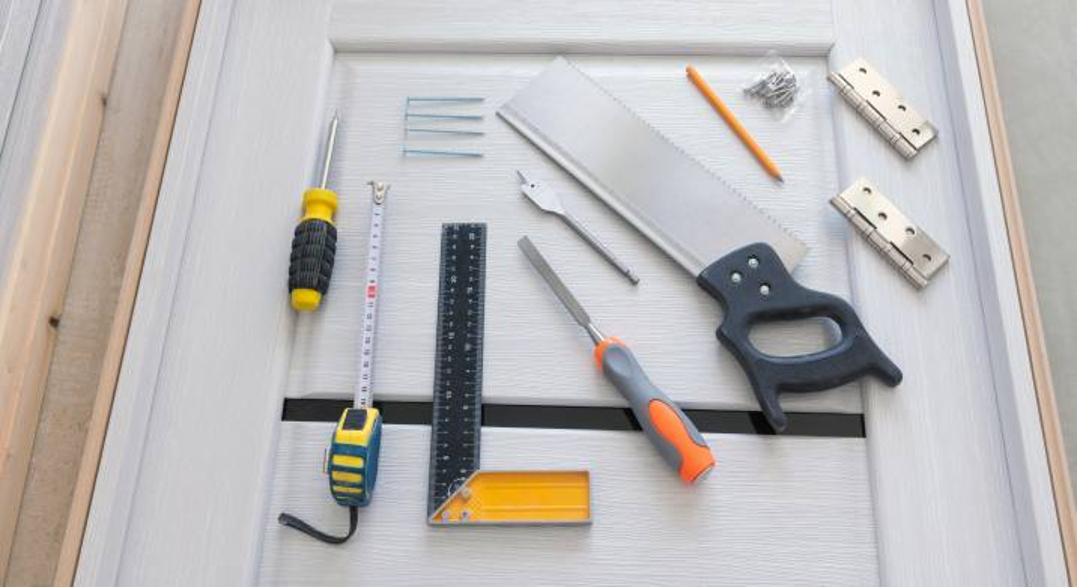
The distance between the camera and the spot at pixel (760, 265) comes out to 86.6 cm.
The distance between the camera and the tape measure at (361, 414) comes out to 82.0 cm.
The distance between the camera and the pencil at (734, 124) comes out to 95.4 cm.
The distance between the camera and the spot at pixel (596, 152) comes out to 94.2 cm.
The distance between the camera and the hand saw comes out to 90.2 cm.
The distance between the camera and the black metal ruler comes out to 86.7 cm.
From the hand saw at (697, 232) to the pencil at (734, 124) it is 13.4 cm.
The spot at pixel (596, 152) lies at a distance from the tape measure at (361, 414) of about 34.9 cm.
